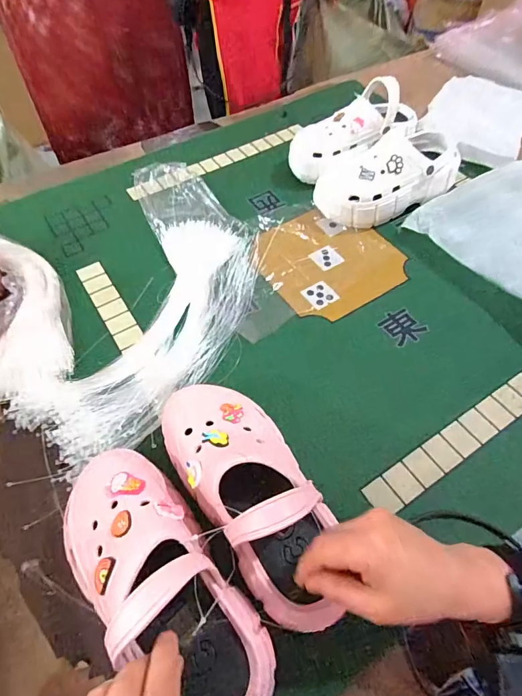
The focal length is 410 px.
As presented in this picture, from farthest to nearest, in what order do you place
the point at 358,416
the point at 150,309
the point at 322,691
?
the point at 150,309 → the point at 358,416 → the point at 322,691

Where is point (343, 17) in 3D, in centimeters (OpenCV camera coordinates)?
(19.7, -78.8, 98.6)

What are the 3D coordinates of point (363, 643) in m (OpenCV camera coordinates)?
(0.098, 0.281, 0.392)

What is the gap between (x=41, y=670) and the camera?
0.377 metres

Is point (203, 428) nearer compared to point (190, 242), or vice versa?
point (203, 428)

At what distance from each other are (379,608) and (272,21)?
109.8 centimetres

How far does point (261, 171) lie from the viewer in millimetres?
799

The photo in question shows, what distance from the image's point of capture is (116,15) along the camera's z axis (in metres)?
1.092

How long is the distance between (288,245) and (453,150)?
317mm

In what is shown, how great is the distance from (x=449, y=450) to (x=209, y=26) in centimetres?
99.4

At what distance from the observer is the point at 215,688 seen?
31.9cm

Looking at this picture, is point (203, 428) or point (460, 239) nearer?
point (203, 428)

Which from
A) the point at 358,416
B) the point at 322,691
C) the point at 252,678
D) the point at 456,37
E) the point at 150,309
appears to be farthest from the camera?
the point at 456,37

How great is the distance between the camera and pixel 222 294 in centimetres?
61.3

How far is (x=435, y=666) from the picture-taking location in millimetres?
375

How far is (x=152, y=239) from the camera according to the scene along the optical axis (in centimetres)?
68.4

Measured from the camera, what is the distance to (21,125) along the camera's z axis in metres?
1.940

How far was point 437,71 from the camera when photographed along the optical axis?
103.1 centimetres

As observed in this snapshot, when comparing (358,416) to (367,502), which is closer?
(367,502)

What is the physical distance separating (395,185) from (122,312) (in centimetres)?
46.8

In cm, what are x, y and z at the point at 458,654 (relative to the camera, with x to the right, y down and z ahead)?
(18.0, 27.9, 37.6)

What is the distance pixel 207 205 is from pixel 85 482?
0.505 metres

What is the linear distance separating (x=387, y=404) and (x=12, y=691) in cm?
47.2
